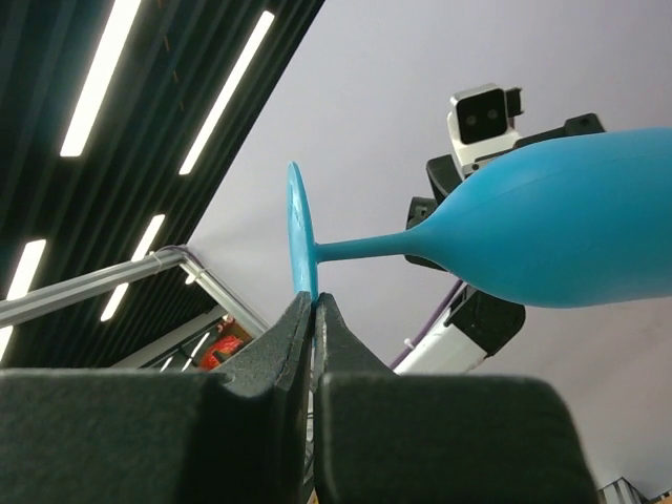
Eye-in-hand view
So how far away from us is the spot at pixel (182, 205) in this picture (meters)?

The distance between the lens and the spot at pixel (182, 205) is 2.958 m.

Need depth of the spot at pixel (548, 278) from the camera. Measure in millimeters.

The distance from the camera to the spot at pixel (548, 278) is 148 mm.

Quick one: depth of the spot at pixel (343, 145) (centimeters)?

The distance from the camera to the spot at pixel (343, 145) is 73.9 cm.

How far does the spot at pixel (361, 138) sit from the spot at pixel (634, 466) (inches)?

The distance from the spot at pixel (634, 466) to the spot at pixel (361, 138) is 28.9 in.

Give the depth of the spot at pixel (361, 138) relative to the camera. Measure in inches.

In this image, the depth of the spot at pixel (361, 138) is roughly 28.5 in.

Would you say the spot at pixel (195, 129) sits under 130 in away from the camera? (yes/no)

Yes

